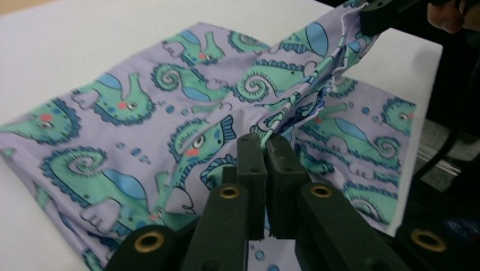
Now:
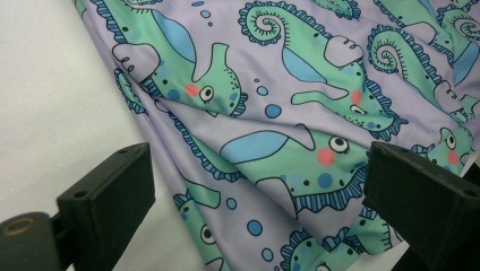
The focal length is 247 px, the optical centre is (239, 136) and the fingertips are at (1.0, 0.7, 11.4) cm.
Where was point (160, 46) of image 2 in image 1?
[116, 196]
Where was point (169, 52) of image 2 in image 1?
[124, 198]
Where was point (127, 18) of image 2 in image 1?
[85, 186]
